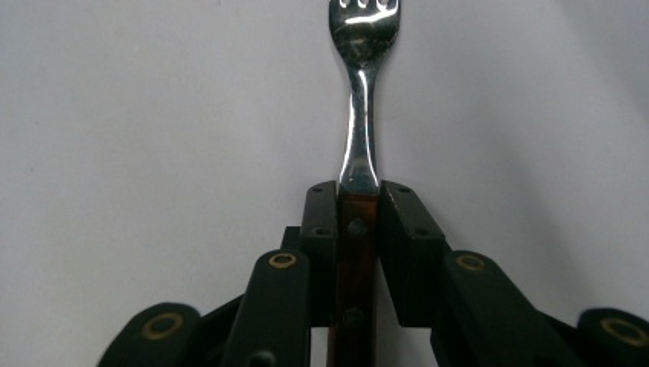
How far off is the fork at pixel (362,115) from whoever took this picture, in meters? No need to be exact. Approx. 0.10 meters.
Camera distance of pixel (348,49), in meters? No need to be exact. Approx. 0.09 meters.
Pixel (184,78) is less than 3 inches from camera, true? No.
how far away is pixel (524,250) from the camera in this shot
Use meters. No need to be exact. Approx. 0.11 meters.
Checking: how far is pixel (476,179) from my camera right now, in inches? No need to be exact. Approx. 4 inches.
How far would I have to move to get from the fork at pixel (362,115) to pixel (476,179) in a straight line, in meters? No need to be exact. Approx. 0.04 meters.
